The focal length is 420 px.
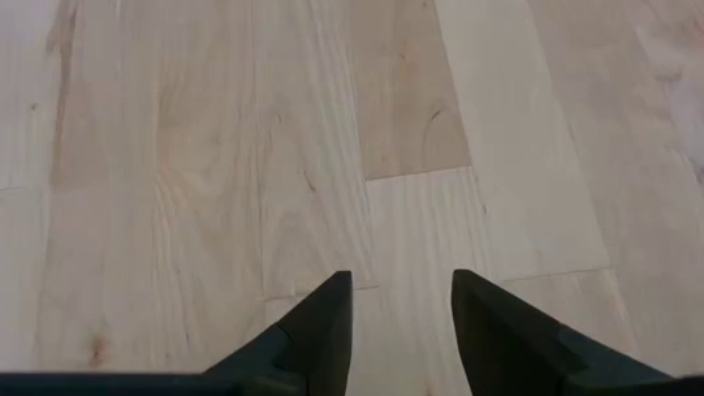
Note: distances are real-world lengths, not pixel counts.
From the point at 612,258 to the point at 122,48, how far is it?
244mm

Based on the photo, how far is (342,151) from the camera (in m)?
0.186

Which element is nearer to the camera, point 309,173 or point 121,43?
point 309,173

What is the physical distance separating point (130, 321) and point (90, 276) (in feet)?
0.088

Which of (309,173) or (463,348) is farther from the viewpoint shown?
(309,173)

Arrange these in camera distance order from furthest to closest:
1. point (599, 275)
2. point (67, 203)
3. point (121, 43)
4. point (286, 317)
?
point (121, 43), point (67, 203), point (599, 275), point (286, 317)

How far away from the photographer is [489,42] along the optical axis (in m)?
0.204

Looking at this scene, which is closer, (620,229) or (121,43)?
(620,229)

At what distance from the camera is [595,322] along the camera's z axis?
0.155 meters

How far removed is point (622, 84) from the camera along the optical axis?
191mm

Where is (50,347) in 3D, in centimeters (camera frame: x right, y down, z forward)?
(-11.7, 5.8, 16.2)

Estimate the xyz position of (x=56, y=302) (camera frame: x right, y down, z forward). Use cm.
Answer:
(-11.8, 4.2, 16.8)

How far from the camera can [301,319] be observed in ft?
0.244

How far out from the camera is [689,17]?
0.203 metres

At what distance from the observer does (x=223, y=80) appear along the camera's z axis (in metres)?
0.203

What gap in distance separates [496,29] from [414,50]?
0.138 feet

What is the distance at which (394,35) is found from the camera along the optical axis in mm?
208

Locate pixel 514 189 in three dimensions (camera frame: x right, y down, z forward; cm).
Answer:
(6.8, -0.3, 17.6)

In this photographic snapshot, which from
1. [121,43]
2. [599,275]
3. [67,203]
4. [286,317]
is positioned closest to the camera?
[286,317]

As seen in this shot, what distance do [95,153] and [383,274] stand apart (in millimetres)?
140

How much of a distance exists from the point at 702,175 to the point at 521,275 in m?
0.091

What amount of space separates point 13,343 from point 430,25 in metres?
0.226

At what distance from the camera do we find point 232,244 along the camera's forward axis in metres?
0.173
